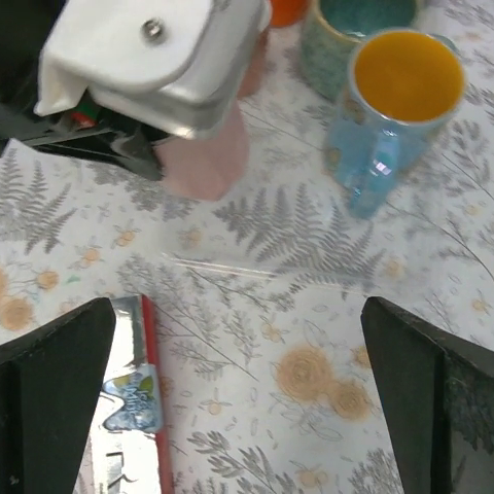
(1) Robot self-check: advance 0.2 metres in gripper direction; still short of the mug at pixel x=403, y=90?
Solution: Yes.
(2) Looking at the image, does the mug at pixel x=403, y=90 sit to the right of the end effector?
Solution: Yes.
